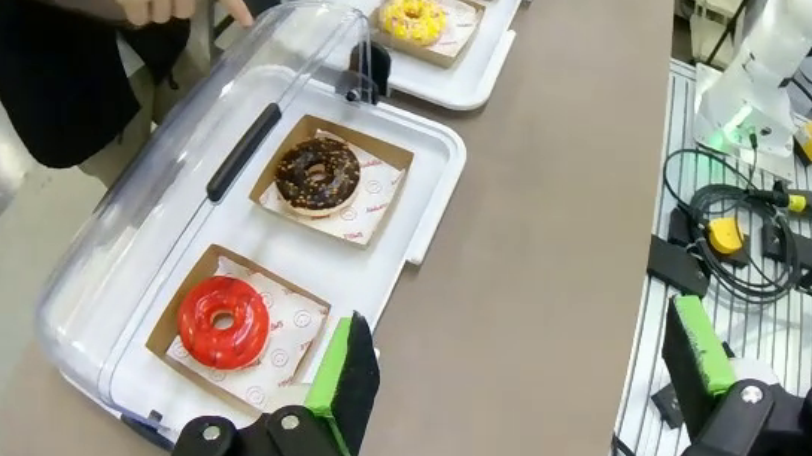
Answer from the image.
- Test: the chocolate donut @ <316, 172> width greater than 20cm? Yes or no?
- No.
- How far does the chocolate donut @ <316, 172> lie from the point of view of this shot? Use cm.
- Around 57.4cm.
